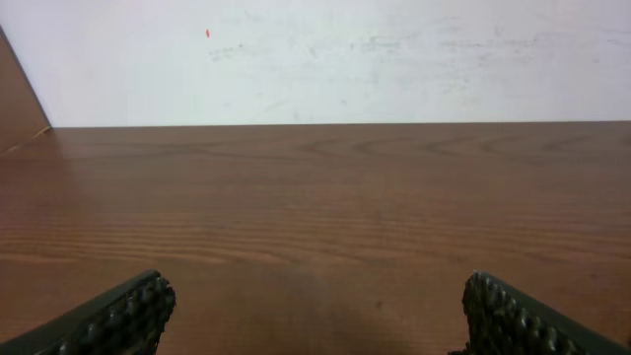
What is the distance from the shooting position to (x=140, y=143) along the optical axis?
22.13 inches

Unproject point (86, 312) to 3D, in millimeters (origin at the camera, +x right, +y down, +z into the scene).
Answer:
(-50, 29, 68)

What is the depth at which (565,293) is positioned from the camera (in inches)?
11.11

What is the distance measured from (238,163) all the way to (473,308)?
0.444 meters

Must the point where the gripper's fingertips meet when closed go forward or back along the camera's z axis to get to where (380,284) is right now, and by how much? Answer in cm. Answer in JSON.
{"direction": "forward", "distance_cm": 20.1}

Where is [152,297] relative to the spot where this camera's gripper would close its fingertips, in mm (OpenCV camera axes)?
(-41, -4, -15)

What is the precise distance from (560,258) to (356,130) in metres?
0.357

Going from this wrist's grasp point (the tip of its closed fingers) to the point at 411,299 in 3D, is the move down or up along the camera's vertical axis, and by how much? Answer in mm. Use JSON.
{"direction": "down", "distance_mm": 73}

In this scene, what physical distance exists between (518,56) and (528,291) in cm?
43.0

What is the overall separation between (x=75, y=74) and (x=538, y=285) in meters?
0.752

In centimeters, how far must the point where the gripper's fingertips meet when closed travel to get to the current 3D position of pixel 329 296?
20.6

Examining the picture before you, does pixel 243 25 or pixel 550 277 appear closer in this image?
pixel 550 277

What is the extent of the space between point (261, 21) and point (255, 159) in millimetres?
226

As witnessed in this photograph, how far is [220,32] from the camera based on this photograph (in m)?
0.528

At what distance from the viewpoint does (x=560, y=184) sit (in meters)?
0.421

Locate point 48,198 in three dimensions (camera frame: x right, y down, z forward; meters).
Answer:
(-0.364, 0.028, 0.428)

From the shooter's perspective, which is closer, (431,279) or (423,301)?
(423,301)

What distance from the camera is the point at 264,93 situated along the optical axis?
0.581m

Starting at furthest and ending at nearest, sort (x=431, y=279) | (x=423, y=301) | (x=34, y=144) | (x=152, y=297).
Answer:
(x=34, y=144) > (x=431, y=279) > (x=423, y=301) > (x=152, y=297)

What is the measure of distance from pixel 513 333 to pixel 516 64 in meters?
0.608

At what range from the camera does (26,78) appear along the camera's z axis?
0.570 meters

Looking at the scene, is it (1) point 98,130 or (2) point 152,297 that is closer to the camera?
(2) point 152,297

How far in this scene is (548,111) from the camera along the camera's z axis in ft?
1.943

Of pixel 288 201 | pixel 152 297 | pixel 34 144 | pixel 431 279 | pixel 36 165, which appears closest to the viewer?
pixel 152 297

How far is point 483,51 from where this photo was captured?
538 mm

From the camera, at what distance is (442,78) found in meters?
0.562

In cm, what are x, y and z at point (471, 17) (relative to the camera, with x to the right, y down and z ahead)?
(24.7, -25.9, 51.0)
